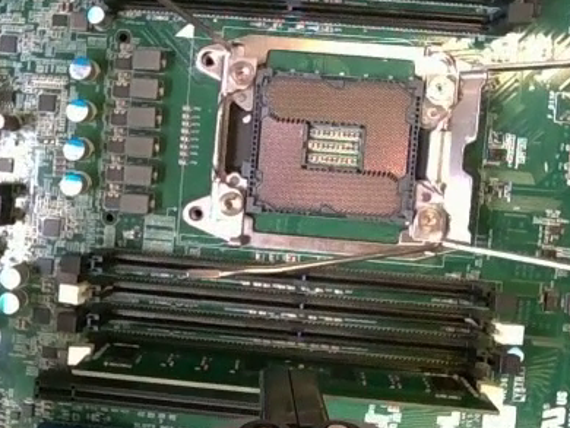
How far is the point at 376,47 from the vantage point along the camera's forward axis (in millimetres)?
204

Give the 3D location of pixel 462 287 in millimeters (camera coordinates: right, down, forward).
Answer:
(62, 25, 209)

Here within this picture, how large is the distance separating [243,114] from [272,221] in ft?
0.131

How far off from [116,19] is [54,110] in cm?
4.0

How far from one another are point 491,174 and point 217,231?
3.95 inches

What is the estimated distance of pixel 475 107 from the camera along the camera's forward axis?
193 mm

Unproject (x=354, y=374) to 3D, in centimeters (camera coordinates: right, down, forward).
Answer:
(2.3, 5.5, 20.3)

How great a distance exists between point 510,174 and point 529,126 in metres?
0.018

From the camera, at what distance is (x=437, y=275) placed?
0.211 m

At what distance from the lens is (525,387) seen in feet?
0.708

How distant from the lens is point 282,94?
203 millimetres

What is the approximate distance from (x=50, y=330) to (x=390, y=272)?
0.419 feet

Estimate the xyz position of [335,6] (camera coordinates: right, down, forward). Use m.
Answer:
(0.018, -0.073, 0.199)

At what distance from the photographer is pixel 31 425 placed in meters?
0.216

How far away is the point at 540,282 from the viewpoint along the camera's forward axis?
0.213 metres

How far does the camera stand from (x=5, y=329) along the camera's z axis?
213 mm

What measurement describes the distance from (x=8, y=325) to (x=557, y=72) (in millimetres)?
221

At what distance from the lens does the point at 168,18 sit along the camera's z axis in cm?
20.2
